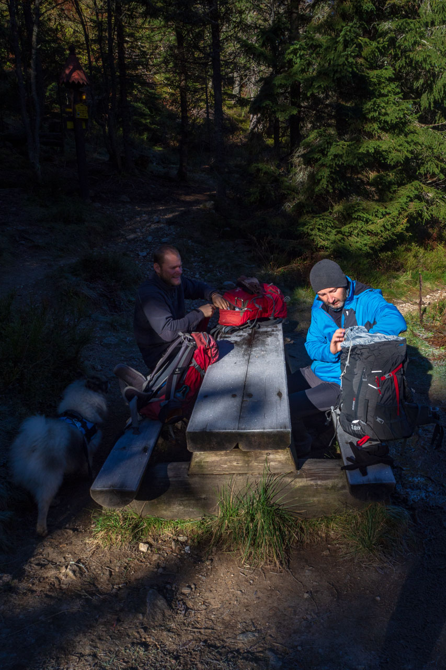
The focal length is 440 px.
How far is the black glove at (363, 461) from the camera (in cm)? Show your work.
Opposite edges: (346, 458), (393, 461)
Real size ≈ 29.8 cm
Size in pixels = sqrt((393 - 346)^2 + (461 - 458)^2) = 47 px
Distance = focal length * real size / size in pixels = 440 * 29.8 / 47 = 279.0 cm
